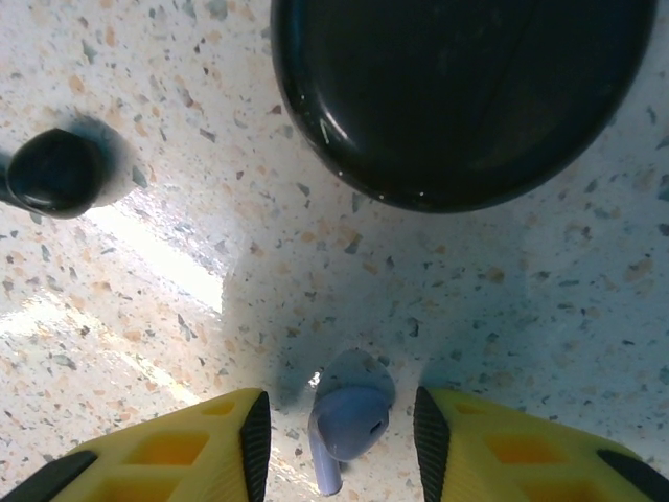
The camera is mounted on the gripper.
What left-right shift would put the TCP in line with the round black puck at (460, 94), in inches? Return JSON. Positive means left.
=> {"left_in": -0.6}
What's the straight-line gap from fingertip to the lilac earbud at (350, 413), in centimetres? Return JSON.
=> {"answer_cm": 0.5}
